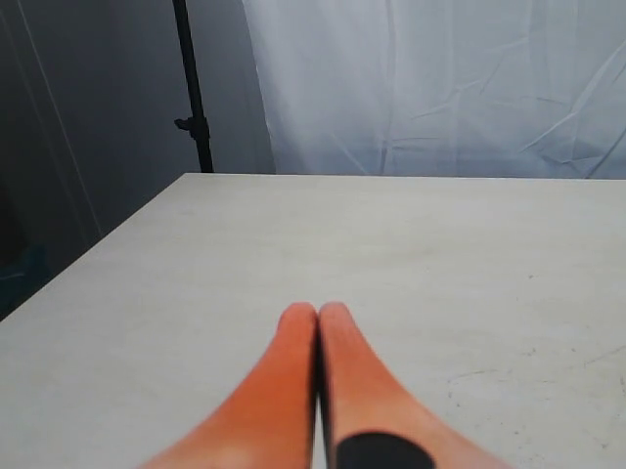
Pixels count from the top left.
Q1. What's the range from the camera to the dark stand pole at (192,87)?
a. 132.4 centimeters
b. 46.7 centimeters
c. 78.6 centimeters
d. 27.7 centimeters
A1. c

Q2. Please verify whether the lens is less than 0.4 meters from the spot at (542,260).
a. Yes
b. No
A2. b

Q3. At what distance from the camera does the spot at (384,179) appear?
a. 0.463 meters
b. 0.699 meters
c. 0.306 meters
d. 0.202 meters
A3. b

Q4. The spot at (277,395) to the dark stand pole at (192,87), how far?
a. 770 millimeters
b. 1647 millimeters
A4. a

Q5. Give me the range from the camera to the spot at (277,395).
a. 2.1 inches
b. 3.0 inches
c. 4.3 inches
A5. b

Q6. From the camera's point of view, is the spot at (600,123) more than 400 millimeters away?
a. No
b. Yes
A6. b

